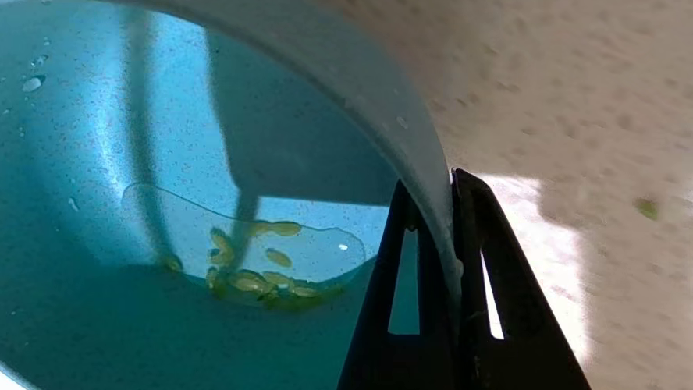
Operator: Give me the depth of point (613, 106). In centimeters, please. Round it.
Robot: About 12cm from the camera.
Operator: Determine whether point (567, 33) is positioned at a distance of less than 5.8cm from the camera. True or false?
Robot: False
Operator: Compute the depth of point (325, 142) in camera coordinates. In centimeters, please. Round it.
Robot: Maybe 14cm.
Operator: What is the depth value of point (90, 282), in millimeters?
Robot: About 148mm.
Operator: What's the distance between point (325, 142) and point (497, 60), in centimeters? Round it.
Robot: About 5cm apart.
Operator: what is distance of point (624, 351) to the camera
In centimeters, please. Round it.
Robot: It's 16cm away.
